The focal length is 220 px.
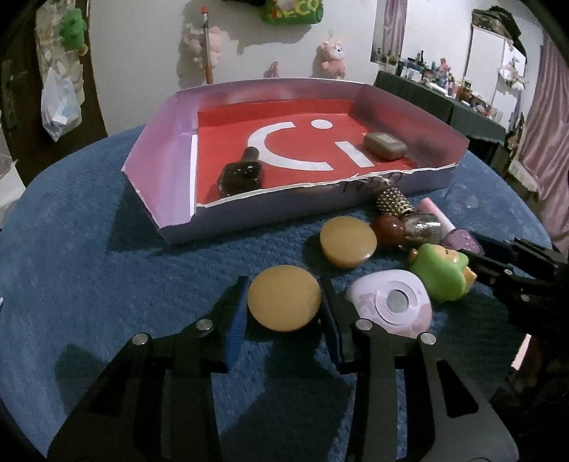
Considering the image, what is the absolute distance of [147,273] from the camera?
127 millimetres

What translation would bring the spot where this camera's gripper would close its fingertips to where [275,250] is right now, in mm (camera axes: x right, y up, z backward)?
(-4, 19, -16)

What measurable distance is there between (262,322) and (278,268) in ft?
0.101

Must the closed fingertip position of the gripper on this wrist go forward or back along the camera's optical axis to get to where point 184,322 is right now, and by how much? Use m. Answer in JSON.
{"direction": "back", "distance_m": 0.022}

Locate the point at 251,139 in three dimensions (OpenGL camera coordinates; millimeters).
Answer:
(-38, 109, -258)

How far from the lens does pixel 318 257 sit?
0.144m

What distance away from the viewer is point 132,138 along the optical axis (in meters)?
0.286

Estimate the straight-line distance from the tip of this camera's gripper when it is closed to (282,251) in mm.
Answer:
24

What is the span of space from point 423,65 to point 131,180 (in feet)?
6.404

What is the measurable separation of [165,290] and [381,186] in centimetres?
17.1

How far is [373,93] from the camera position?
0.962 feet

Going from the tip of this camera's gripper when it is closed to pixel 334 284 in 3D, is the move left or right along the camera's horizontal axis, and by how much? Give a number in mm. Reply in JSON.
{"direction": "right", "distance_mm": 33}

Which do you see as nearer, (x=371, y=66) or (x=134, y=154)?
(x=134, y=154)

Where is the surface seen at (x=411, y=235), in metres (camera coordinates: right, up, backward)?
(0.089, -0.006, -0.134)

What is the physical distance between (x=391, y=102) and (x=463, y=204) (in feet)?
0.611

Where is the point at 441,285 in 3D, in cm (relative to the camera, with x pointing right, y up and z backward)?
(9.3, -3.4, -10.0)

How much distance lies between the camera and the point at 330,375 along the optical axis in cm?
9.2

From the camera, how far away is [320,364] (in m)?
0.097

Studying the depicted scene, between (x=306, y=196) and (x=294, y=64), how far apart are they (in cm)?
132.2

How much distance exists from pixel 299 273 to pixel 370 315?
1.70 inches

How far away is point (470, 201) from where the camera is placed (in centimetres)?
19.6

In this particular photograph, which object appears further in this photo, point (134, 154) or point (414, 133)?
point (414, 133)

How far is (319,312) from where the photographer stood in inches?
4.13

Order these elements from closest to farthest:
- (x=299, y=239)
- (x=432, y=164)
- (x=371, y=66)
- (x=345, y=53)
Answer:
(x=299, y=239) → (x=432, y=164) → (x=345, y=53) → (x=371, y=66)

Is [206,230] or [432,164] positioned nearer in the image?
[206,230]

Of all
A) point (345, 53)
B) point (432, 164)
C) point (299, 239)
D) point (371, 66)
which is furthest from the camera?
point (371, 66)

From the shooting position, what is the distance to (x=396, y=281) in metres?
0.105
